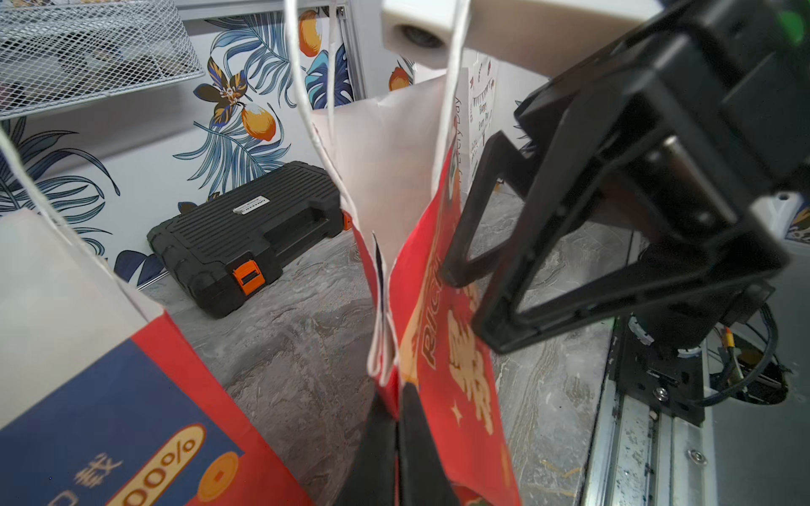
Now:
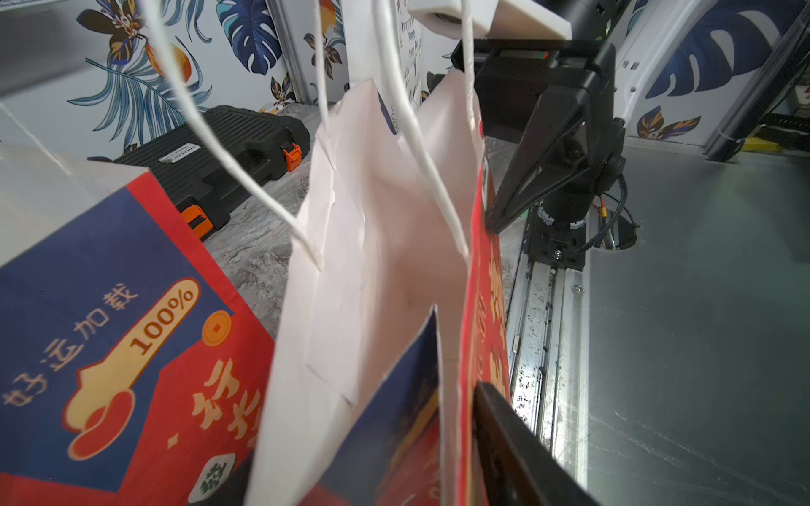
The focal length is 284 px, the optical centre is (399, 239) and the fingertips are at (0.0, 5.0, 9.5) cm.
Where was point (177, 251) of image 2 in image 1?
[184, 396]
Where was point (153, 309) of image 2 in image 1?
[140, 473]
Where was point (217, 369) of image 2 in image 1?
out of view
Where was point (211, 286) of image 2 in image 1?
[221, 426]
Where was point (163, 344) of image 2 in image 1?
out of view
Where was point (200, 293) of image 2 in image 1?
[205, 438]
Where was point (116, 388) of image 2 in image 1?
out of view
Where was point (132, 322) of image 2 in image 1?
[109, 496]
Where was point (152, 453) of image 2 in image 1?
out of view
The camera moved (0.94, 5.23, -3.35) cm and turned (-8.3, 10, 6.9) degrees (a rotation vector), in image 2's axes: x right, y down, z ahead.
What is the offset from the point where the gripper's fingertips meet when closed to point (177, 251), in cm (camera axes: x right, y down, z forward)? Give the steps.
Same point in image 1: (184, 396)
Lens distortion: small
Corrected for the turn = (184, 396) rotated by (8.3, -10, -6.9) degrees = (137, 394)
Parallax in y = 394 − 251 = 143 px
Pixels from centre = 394 − 239 = 155 px
Depth = (focal length × move down − pixels from centre × move ahead) ÷ parallax = (284 × 5.23 − 155 × (-3.35)) ÷ 143 = (1485.32 − (-519.25)) ÷ 143 = 2004.57 ÷ 143 = 14.0 cm
Right of the camera = (x − centre x) × depth ÷ focal length = (177 − 399) × 14.0 ÷ 284 = -10.9 cm
Down from the camera = (y − centre y) × depth ÷ focal length = (251 − 239) × 14.0 ÷ 284 = 0.6 cm
From the fingertips = (right, down, depth) − fingertips = (-10.9, 0.6, 14.0) − (0.0, 5.0, 9.5) = (-10.9, -4.4, 4.5) cm
If I closed now, would that point be between the fingertips? no
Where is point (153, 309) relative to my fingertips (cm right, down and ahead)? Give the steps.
Same point in image 1: (140, 473)
Lens distortion: small
Corrected for the turn = (140, 473) rotated by (8.3, -10, -6.9) degrees = (105, 477)
Parallax in y = 477 − 309 = 168 px
Pixels from centre = 477 − 239 = 238 px
Depth = (focal length × move down − pixels from centre × move ahead) ÷ parallax = (284 × 5.23 − 238 × (-3.35)) ÷ 168 = (1485.32 − (-797.3)) ÷ 168 = 2282.62 ÷ 168 = 13.6 cm
Right of the camera ≈ -11.8 cm
Down from the camera ≈ 3.2 cm
From the fingertips = (right, down, depth) − fingertips = (-11.8, 3.2, 13.6) − (0.0, 5.0, 9.5) = (-11.8, -1.8, 4.1) cm
If I closed now, would that point be between the fingertips? no
